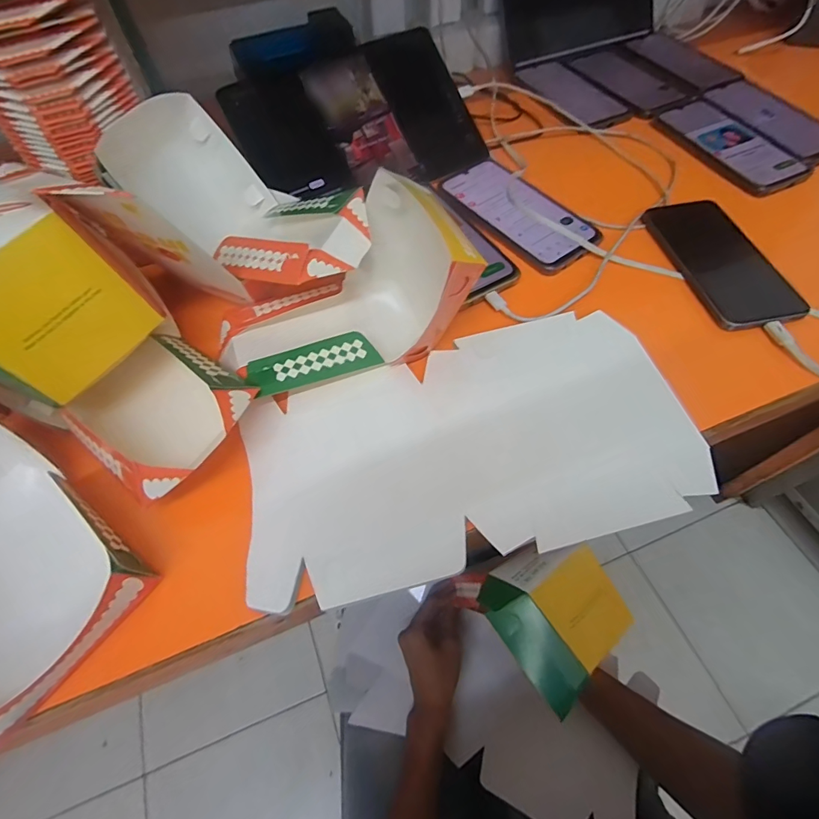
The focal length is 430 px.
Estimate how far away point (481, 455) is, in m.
0.312
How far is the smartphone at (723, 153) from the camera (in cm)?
50.3
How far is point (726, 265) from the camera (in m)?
0.404
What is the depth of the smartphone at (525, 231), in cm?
45.1
